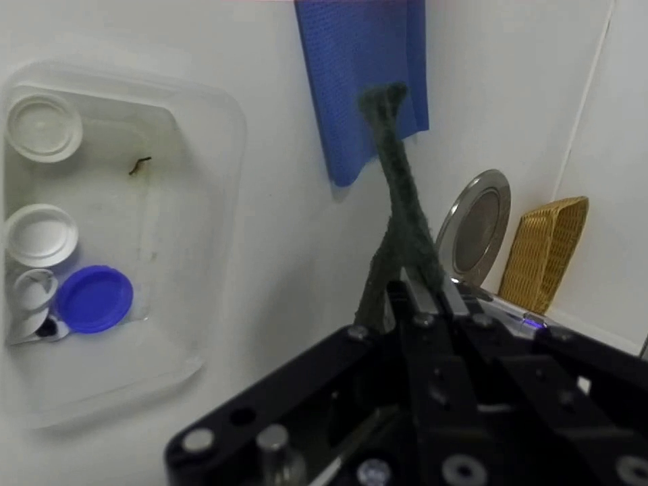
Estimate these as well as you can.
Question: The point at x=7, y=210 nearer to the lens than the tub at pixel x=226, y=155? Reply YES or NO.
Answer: YES

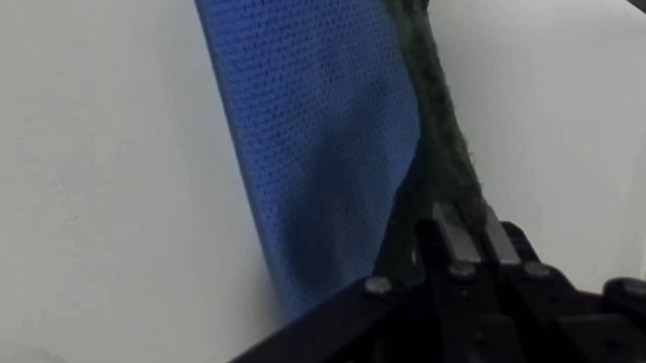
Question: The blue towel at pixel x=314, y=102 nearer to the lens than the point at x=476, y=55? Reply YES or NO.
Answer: YES

